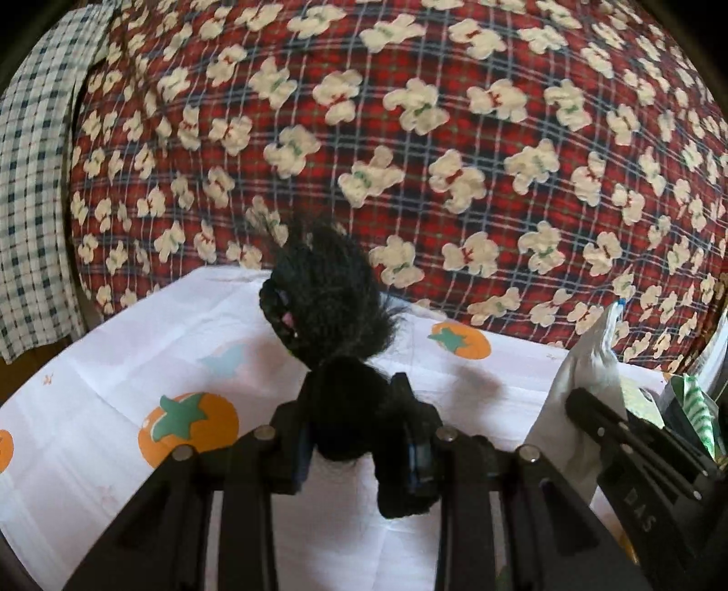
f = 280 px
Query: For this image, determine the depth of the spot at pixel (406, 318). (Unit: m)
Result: Looks like 0.382m.
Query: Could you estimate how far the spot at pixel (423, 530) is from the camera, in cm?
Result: 12.9cm from the camera.
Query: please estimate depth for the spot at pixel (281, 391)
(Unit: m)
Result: 0.228m.
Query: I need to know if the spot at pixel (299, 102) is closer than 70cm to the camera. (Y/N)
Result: Y.
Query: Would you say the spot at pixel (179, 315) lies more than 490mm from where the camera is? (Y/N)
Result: N.
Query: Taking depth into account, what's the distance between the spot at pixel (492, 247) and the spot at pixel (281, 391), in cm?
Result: Estimated: 29.6cm.
